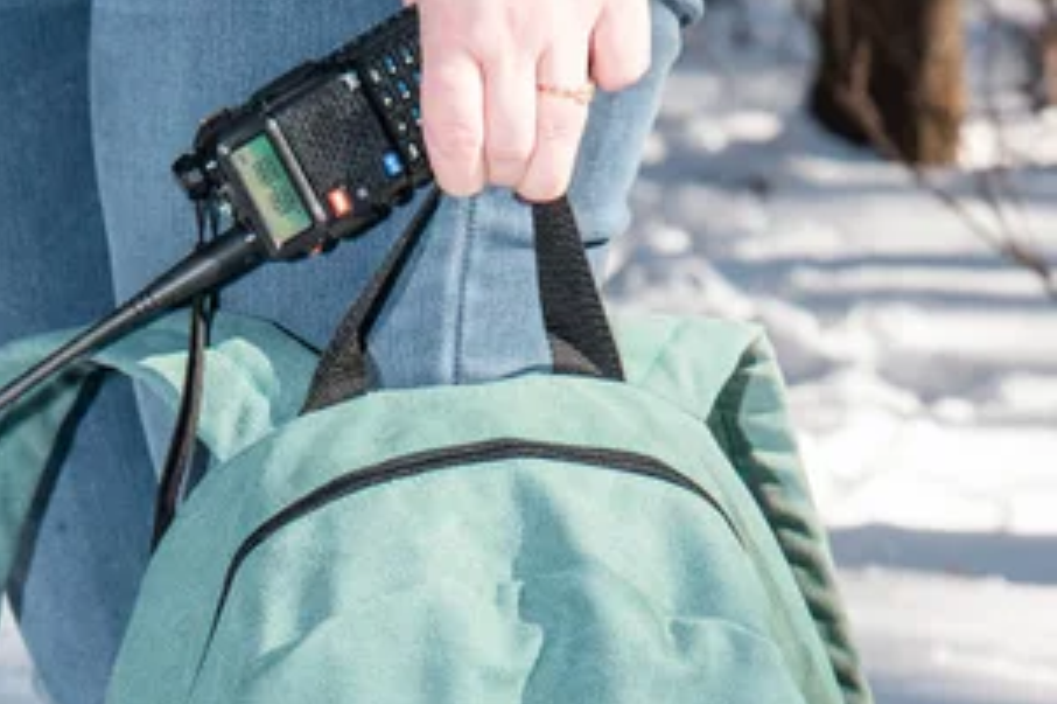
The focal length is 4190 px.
> what depth is the black strap loop located at (554, 288) at
(Unit: metres) Leave out the unit.
1.56
> Hey, how wide's the black strap loop located at (554, 288) in metres? Leave out the unit.
0.10
